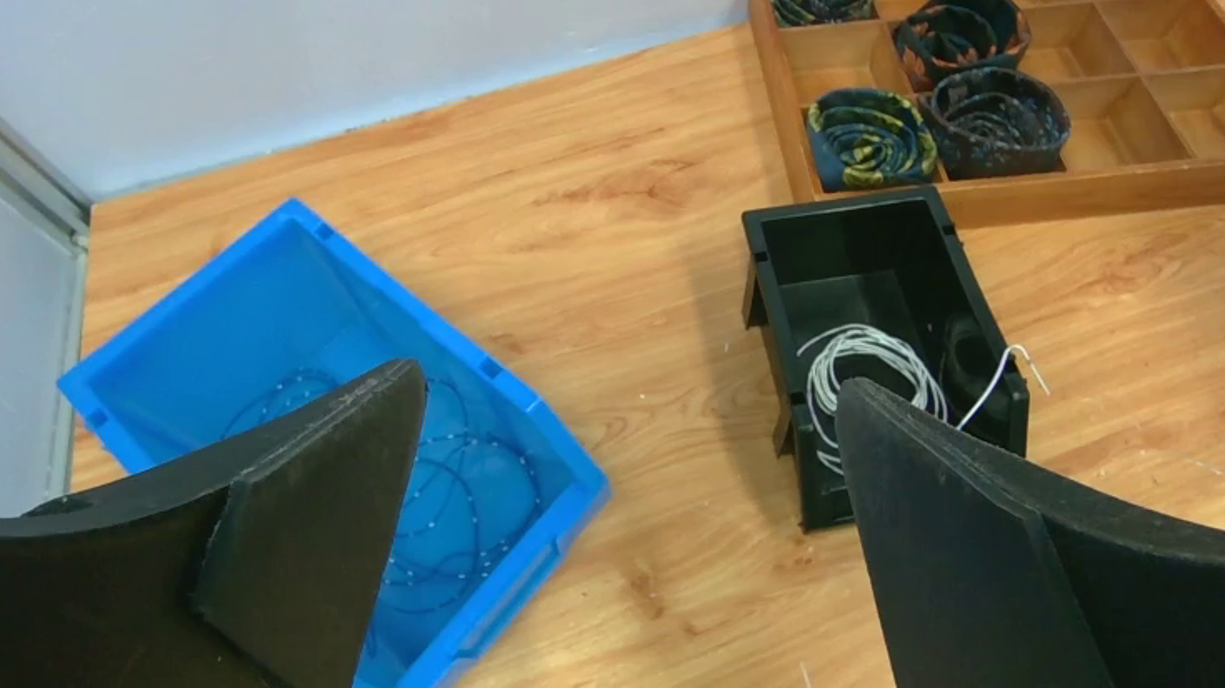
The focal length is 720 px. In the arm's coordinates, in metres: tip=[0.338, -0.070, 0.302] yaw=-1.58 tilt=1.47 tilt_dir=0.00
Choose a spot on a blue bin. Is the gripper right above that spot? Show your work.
Blue bin: pixel (292, 314)
Where the gripper would land: (674, 629)
Error right in the picture ~ -0.231 m
Error up in the picture ~ 0.167 m
Picture right, in the arm's axes = (cos(yaw), sin(yaw)) = (cos(-1.58), sin(-1.58)) = (-0.009, -1.000)
Picture up, in the arm's axes = (-sin(yaw), cos(yaw)) = (1.000, -0.009)
Move = error right * picture right + error up * picture up = -0.231 * (-0.009, -1.000) + 0.167 * (1.000, -0.009) = (0.169, 0.229) m
Target = tip + move = (0.338, -0.070) + (0.169, 0.229) = (0.507, 0.159) m
Distance to move = sqrt(0.169**2 + 0.229**2) = 0.285 m
Lined up (within 0.02 m)? 0.285 >= 0.02, so no
